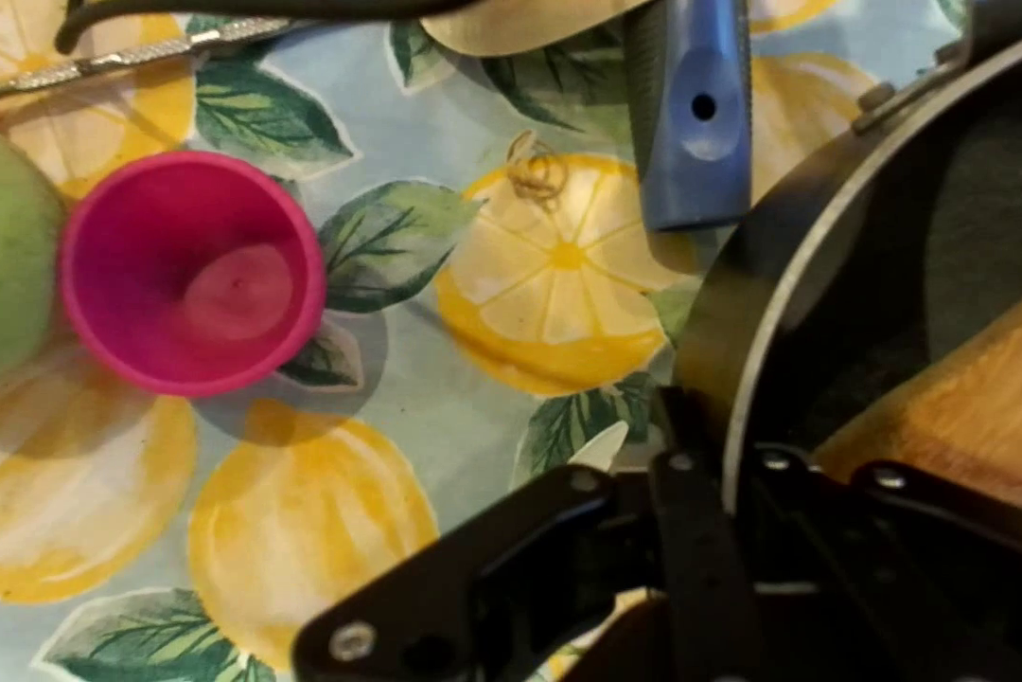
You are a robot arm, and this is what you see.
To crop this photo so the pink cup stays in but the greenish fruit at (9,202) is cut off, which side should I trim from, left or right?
Left
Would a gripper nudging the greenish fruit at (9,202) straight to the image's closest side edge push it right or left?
Left
